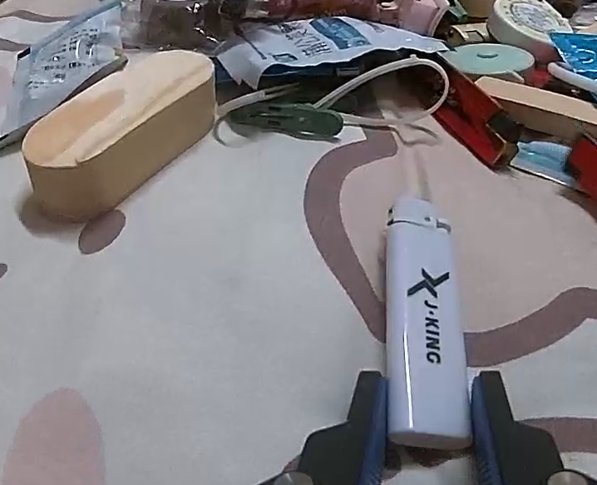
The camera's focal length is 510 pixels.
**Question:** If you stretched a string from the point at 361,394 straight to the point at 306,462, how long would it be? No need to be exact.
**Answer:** In the real scene, the point at 361,394 and the point at 306,462 are separated by 2 centimetres, point to point.

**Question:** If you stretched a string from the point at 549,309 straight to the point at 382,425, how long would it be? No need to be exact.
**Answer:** In the real scene, the point at 549,309 and the point at 382,425 are separated by 6 centimetres, point to point.

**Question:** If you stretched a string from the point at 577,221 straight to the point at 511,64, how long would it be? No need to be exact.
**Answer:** In the real scene, the point at 577,221 and the point at 511,64 are separated by 10 centimetres, point to point.

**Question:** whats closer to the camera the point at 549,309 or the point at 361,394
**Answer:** Checking the point at 549,309 against the point at 361,394, the one with less depth is the point at 361,394.

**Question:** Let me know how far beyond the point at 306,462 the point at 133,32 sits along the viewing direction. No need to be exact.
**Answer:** Taking the point at 306,462 as the reference, the point at 133,32 is farther away by 16 centimetres.

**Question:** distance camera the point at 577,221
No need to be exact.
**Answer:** The depth of the point at 577,221 is 16 centimetres.

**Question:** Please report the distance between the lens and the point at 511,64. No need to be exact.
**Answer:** From the lens, the point at 511,64 is about 22 centimetres away.

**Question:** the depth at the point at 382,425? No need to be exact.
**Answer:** Measured from the camera, the point at 382,425 is 10 centimetres away.

